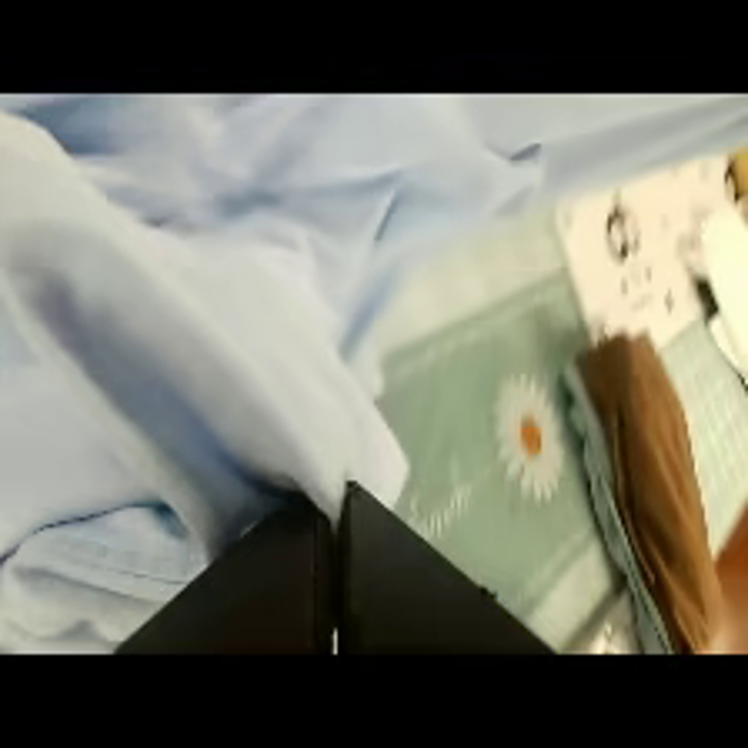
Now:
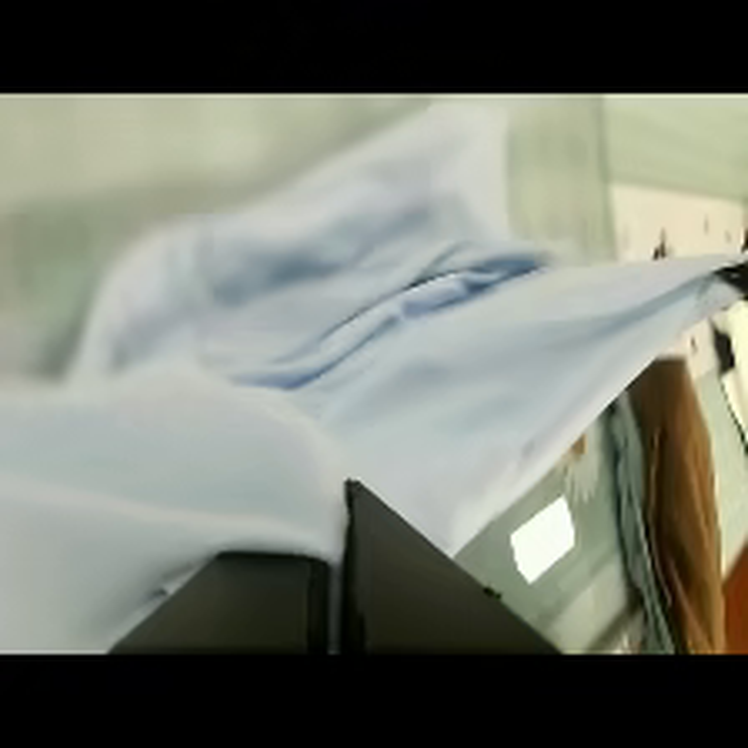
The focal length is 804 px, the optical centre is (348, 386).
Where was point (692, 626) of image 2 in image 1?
[680, 600]
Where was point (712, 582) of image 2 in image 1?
[698, 554]
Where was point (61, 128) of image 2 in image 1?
out of view
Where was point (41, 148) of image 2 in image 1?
out of view
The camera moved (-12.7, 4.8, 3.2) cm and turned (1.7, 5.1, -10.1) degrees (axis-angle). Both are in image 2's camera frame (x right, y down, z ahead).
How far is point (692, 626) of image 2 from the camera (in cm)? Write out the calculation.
In image 1: (680, 600)
Lens distortion: small
Corrected for the turn = (680, 600) rotated by (-1.7, -5.1, 10.1) degrees = (559, 667)
Parallax in x = 559 - 692 = -133 px
Pixels from centre = 559 - 348 = 211 px
Depth = (focal length * move right - pixels from centre * move ahead) / parallax = (804 * (-12.7) - 211 * 3.2) / (-133) = (-10210.8 - 675.2) / (-133) = -10886 / (-133) = 81.8 cm
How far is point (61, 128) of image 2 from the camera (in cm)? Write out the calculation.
In image 1: out of view, so can't triangulate
Depth by eye: about 34.0 cm
